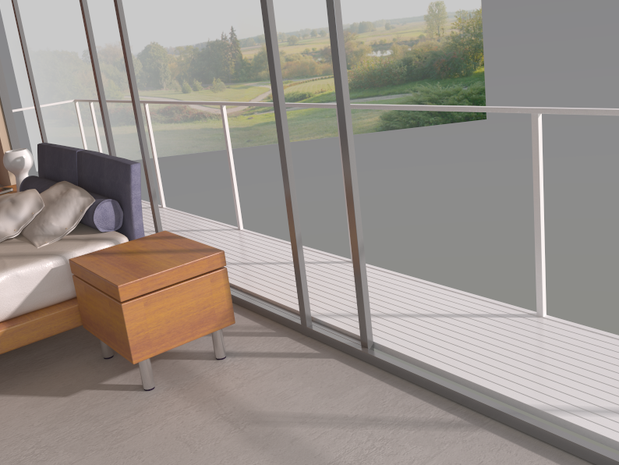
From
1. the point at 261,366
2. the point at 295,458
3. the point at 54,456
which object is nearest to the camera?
the point at 295,458

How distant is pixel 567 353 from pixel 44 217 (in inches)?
113

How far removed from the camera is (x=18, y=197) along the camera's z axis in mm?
4145

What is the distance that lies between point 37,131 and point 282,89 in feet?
75.7

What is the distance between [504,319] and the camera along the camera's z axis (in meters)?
3.42

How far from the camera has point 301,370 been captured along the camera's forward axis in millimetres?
3290

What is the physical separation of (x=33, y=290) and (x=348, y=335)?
1626 mm

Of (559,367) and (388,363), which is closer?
(559,367)

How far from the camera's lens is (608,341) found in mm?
3100

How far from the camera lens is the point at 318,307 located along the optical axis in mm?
3798

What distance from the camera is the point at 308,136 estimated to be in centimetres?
2405

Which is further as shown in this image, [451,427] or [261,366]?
[261,366]

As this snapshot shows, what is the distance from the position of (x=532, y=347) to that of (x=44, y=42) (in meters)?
23.5

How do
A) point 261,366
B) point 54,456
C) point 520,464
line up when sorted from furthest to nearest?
point 261,366 → point 54,456 → point 520,464

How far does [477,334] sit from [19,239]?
2.62 metres

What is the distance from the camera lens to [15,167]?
5.22m

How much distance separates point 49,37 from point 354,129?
35.8 ft

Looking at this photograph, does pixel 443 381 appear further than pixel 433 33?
No

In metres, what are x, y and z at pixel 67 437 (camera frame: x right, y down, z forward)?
(-1.04, 0.88, 2.94)

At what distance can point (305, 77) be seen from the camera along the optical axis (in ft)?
77.0

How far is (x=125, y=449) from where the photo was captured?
2813 mm

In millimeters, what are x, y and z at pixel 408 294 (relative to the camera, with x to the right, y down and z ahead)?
(545, 340, 3840)

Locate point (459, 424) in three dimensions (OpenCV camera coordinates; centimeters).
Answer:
(58, 75, 274)
